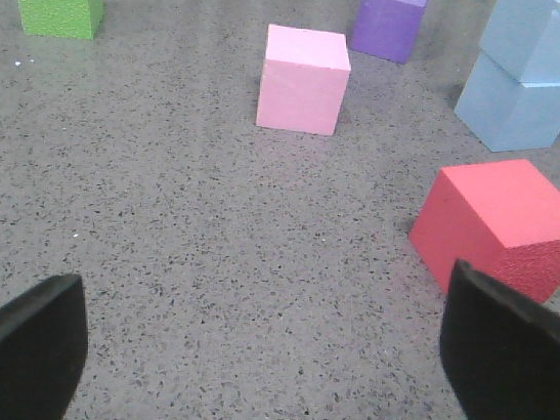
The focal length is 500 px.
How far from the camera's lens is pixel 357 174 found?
368mm

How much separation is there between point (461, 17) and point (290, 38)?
336mm

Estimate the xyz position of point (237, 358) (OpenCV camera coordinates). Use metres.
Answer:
(-0.021, 0.072, 0.250)

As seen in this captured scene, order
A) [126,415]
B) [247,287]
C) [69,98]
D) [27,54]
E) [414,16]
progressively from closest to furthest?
[126,415], [247,287], [69,98], [27,54], [414,16]

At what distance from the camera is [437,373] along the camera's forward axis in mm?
261

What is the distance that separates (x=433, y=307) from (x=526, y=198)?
0.257ft

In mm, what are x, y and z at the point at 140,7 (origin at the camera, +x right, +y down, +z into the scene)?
(-147, -213, 520)

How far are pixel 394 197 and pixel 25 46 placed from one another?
0.34 m

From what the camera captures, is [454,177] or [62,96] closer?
[454,177]

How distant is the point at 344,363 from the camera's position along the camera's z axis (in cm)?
25.7

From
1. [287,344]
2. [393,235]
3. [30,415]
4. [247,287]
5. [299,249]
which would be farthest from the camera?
[393,235]

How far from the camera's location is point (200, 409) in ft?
0.75

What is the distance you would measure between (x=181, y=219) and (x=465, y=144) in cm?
24.7

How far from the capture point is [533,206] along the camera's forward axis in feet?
0.90

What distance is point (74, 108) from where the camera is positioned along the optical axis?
1.233ft

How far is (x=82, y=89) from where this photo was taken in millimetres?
396

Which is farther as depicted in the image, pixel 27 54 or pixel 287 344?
pixel 27 54

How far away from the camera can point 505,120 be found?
1.304ft

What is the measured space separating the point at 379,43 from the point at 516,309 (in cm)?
46.4

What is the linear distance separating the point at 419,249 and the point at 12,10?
438 millimetres

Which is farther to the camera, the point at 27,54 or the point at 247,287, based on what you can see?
the point at 27,54

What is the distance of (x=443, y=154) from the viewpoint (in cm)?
40.4

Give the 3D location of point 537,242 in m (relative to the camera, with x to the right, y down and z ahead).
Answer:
(0.127, 0.016, 0.255)
